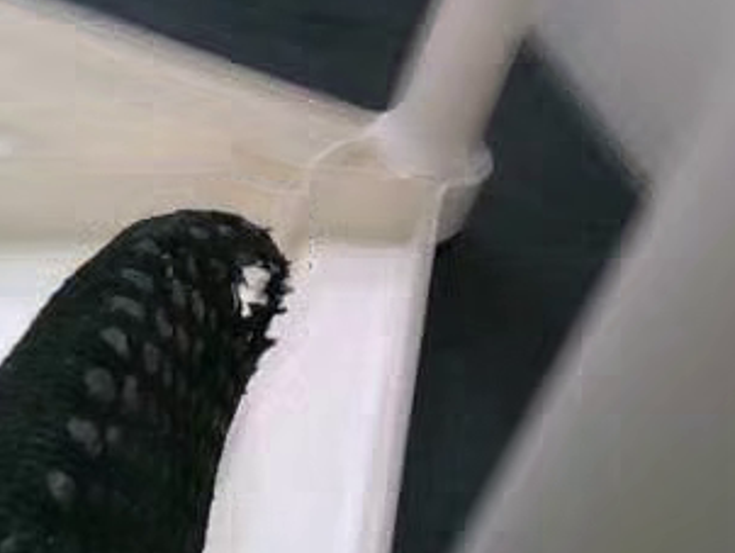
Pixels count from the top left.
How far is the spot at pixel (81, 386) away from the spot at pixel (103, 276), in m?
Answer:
Roughly 0.013 m.
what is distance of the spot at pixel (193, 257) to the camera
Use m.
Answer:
Close to 0.088 m.
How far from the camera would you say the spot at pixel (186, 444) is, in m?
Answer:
Somewhere near 0.079 m.
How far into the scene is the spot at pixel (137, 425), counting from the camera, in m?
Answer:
I'd estimate 0.072 m.
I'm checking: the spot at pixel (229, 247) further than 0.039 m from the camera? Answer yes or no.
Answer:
Yes.
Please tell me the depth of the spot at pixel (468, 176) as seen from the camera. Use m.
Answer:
The camera is 0.433 m from the spot at pixel (468, 176).
